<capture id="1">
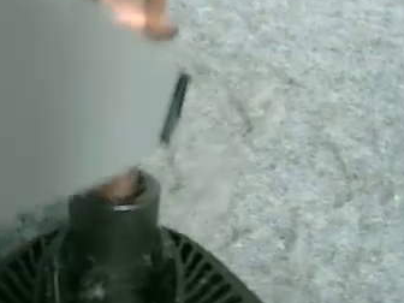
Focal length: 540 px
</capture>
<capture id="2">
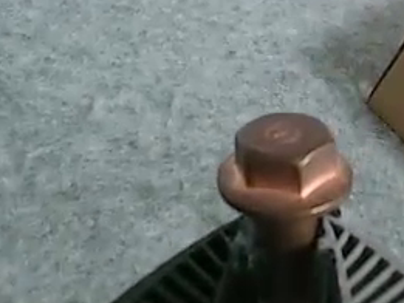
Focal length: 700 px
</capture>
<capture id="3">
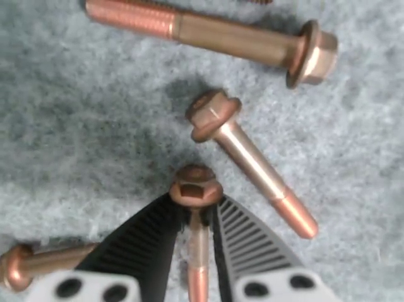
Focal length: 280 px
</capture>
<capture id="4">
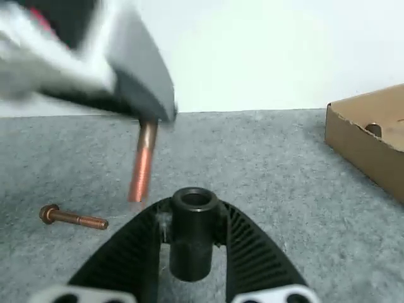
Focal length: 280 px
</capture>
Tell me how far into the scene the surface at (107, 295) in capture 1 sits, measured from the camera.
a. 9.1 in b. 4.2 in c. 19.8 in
b.
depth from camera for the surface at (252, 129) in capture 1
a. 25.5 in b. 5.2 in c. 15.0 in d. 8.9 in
d.
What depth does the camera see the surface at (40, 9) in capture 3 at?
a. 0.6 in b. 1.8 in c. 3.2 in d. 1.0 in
c.
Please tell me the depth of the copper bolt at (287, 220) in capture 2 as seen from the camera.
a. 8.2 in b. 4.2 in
b.
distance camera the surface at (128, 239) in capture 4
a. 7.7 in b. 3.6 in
b.
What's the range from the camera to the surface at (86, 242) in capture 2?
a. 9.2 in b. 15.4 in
a.
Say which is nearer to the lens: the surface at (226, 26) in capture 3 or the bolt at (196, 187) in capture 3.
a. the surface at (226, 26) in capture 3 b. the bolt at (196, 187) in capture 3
a.
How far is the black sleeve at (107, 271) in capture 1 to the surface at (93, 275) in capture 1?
0.1 in
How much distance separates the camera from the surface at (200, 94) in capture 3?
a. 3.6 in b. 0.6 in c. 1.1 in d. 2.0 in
a.
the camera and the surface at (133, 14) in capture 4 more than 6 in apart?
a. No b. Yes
a.
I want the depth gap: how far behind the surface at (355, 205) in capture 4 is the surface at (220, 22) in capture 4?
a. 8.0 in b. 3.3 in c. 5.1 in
c.
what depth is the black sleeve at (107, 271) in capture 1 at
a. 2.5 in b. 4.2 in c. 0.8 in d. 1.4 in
b.
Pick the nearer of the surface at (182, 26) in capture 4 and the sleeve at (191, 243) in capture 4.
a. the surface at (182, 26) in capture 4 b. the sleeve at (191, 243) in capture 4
b.
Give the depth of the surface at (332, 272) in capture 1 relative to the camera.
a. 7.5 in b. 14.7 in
a.
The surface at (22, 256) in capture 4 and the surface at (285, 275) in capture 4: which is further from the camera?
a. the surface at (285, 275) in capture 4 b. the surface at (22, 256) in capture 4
b.
